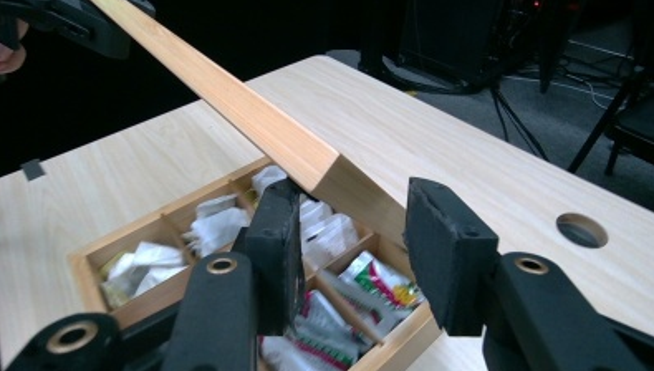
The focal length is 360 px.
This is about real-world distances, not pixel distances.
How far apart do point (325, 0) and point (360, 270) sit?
1.42 m

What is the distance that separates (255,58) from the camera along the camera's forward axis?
4.437 ft

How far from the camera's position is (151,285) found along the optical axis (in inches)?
11.10

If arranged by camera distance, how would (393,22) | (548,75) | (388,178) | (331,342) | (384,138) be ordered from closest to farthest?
(331,342)
(388,178)
(384,138)
(548,75)
(393,22)

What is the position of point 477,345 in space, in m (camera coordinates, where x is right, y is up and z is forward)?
(0.129, -0.137, 0.309)

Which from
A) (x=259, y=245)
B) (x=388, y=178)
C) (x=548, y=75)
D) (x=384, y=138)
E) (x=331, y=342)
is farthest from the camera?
(x=548, y=75)

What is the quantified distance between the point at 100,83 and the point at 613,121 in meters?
1.39

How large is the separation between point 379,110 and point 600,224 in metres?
0.33

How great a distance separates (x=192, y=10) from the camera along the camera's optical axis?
1106 mm

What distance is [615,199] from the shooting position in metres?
0.43

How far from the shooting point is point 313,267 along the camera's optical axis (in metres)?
0.28

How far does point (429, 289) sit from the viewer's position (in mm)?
86

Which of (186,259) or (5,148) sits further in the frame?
(5,148)

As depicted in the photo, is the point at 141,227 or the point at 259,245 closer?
the point at 259,245

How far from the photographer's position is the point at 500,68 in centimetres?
174.3

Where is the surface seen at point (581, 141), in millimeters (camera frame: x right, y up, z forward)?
(1060, 183, 1497)

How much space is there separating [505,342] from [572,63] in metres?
2.39

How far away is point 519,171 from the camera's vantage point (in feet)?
1.53

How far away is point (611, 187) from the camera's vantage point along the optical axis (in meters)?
1.30

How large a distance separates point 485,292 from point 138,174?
498 mm

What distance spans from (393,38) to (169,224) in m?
1.72

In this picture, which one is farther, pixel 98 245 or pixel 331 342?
pixel 98 245

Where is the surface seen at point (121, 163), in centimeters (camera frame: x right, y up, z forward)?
(-28.7, 3.1, 49.7)
